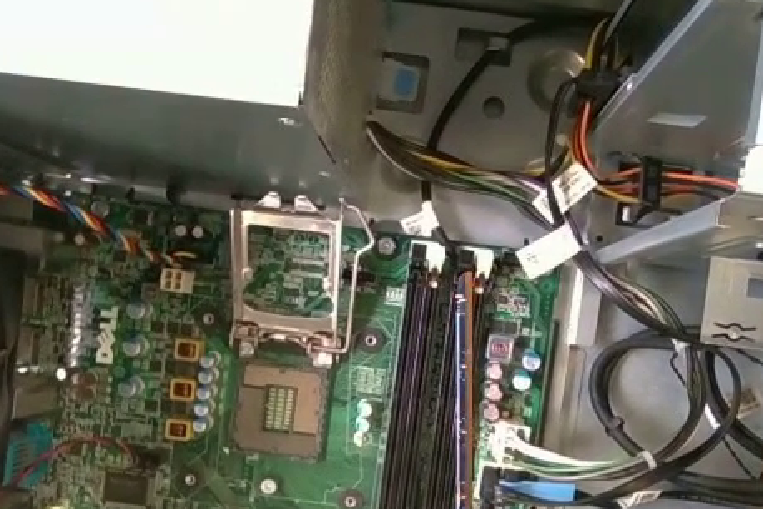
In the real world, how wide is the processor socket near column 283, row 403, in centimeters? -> 4.0 centimeters
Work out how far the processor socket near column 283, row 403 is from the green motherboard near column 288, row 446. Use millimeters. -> 20 millimeters
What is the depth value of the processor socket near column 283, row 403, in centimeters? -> 30.3 centimeters
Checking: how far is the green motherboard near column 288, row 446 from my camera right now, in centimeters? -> 30.2 centimeters
